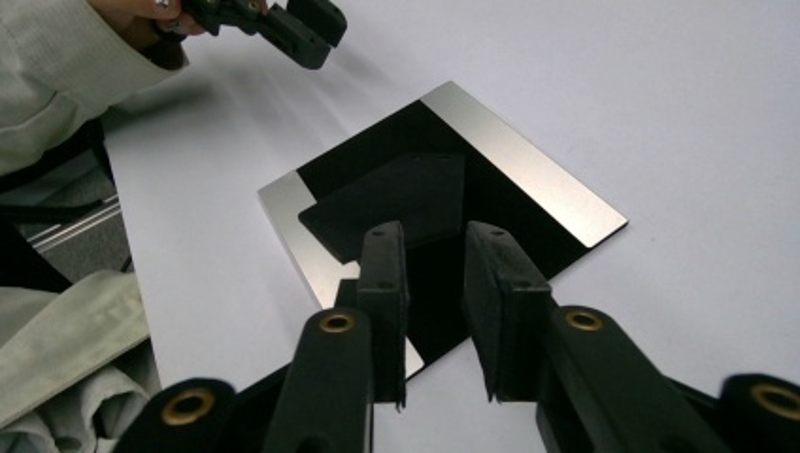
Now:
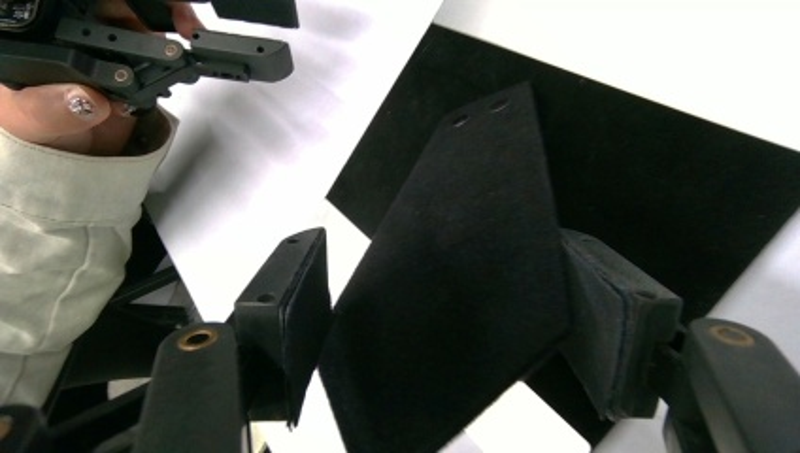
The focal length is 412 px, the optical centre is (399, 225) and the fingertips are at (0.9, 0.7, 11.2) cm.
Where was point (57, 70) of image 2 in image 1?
out of view
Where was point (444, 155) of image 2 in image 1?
[396, 172]
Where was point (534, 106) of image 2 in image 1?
[464, 168]
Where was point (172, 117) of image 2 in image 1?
[186, 59]
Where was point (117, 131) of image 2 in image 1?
[141, 39]
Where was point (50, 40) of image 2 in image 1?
out of view
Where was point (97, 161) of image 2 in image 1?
[123, 46]
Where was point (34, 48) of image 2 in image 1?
out of view
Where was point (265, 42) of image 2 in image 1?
[317, 37]
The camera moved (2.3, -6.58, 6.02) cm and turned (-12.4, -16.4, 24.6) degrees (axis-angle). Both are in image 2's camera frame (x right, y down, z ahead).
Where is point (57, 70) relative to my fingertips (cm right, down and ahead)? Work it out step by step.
In image 1: out of view, so can't triangulate
Depth by eye ≈ 18.6 cm
Right of the camera ≈ -15.6 cm
Down from the camera ≈ -7.1 cm
Offset = (right, down, depth) - fingertips = (-15.6, -7.1, 18.6) - (0.9, 0.7, 11.2) = (-16.5, -7.8, 7.4) cm
Between the fingers? no
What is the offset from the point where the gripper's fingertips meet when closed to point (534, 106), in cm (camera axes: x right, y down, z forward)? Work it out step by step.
In image 1: (464, 168)
Lens distortion: small
Corrected for the turn = (464, 168) rotated by (12.4, 16.4, -24.6) degrees = (543, 12)
Shift in y = 12 - 106 = -94 px
Pixels from centre = 12 - 225 = -213 px
Depth = (focal length × move down - pixels from centre × move ahead) / shift = (412 × (-6.58) - (-213) × 6.02) / (-94) = (-2710.96 - (-1282.26)) / (-94) = -1428.7 / (-94) = 15.2 cm
Right of the camera = (x - centre x) × depth / focal length = (534 - 399) × 15.2 / 412 = 5.0 cm
Down from the camera = (y - centre y) × depth / focal length = (106 - 225) × 15.2 / 412 = -4.4 cm
Offset = (right, down, depth) - fingertips = (5.0, -4.4, 15.2) - (0.9, 0.7, 11.2) = (4.1, -5.1, 4.0) cm
Between the fingers? no
